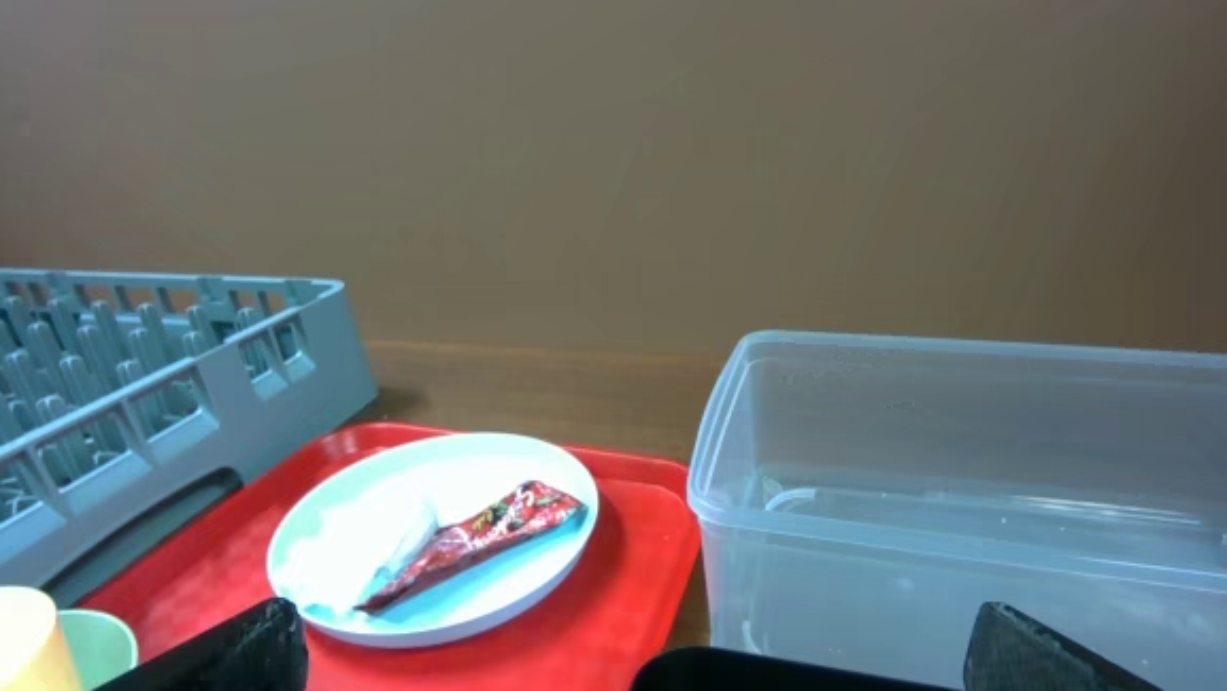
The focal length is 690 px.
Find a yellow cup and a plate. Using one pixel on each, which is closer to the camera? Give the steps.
Yellow cup: pixel (20, 679), depth ≈ 22.2 cm
Plate: pixel (451, 475), depth ≈ 46.3 cm
Comparison: 22.2 < 46.3
Closer to the camera: yellow cup
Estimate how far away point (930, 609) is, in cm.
24.6
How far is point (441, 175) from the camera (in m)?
0.633
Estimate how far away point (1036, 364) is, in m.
0.368
